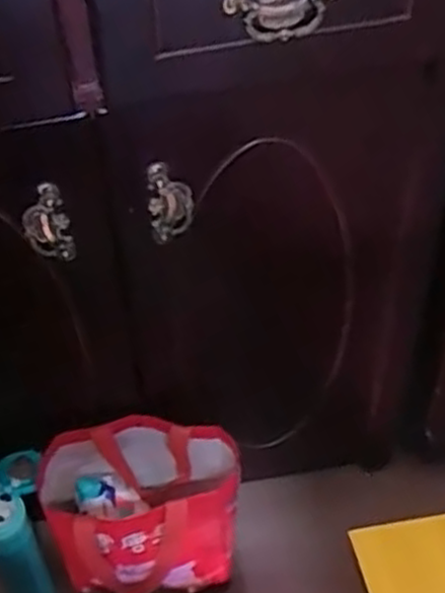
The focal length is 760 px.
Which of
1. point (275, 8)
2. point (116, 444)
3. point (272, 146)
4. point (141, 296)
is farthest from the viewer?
point (116, 444)

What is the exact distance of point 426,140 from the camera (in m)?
0.705

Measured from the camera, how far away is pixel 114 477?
941 mm

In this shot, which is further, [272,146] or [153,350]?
[153,350]

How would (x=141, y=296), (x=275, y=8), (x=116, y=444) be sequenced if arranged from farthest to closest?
1. (x=116, y=444)
2. (x=141, y=296)
3. (x=275, y=8)

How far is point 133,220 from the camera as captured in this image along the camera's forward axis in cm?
73.1

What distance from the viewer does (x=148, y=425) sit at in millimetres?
897

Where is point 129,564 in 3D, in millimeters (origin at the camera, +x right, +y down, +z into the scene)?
(-106, 305, 859)

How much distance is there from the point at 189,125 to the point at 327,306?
30.2 cm

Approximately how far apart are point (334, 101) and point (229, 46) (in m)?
0.109

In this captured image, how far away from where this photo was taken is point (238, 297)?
0.843 m

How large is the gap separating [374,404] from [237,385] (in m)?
0.171

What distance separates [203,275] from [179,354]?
5.35 inches

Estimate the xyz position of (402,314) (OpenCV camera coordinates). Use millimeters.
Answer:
(201, 21, 871)

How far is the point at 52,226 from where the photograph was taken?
27.07 inches

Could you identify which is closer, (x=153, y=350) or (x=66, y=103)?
(x=66, y=103)

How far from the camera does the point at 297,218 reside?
760 millimetres

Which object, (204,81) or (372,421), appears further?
(372,421)

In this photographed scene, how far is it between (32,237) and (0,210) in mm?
38

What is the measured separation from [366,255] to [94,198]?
0.293 meters

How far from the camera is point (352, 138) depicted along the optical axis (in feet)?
2.237

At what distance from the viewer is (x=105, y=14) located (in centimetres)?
57.0

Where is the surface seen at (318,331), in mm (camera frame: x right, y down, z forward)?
(110, 41, 888)
